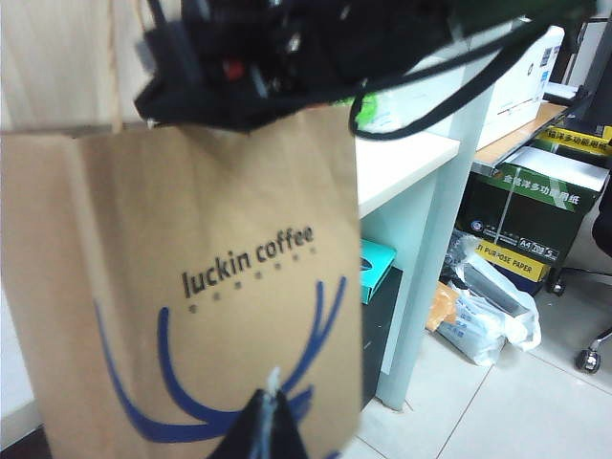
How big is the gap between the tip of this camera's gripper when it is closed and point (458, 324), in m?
1.277

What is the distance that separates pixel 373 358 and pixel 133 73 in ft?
2.884

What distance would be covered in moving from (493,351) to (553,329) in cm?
28.8

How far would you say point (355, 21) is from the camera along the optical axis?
150 millimetres

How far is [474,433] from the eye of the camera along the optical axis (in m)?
1.066

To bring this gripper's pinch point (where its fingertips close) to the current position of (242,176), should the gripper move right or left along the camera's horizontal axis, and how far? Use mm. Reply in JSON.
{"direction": "left", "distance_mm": 31}

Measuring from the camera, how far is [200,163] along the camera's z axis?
0.224 m

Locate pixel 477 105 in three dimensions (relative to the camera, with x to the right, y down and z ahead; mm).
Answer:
(275, -210, 733)

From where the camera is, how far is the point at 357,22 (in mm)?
150

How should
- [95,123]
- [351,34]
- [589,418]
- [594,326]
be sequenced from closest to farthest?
[351,34]
[95,123]
[589,418]
[594,326]

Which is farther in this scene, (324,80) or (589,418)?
(589,418)

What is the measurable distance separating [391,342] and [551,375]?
55.2 cm

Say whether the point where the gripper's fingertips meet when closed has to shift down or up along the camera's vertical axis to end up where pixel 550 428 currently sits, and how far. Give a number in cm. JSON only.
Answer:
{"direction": "down", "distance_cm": 46.0}

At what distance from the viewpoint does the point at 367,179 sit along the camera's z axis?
23.86 inches

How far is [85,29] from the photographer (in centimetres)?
22.4

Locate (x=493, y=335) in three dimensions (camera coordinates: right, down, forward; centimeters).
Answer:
(50.5, 29.4, 122.6)

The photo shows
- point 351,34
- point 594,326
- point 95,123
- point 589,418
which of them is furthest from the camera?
point 594,326

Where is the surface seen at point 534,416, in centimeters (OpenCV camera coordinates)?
(56.6, 47.9, 112.3)

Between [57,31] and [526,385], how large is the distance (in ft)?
4.364

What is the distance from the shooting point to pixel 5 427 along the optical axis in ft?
0.851

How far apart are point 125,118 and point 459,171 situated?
2.149 ft

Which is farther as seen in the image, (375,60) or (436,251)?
(436,251)

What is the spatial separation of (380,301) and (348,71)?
779 millimetres

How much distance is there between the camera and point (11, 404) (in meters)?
0.265

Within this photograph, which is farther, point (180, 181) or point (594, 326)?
point (594, 326)

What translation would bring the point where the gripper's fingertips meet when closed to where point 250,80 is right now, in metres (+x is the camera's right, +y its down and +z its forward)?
(-0.016, -0.096, 0.074)

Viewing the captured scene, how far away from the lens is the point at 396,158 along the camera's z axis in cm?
67.9
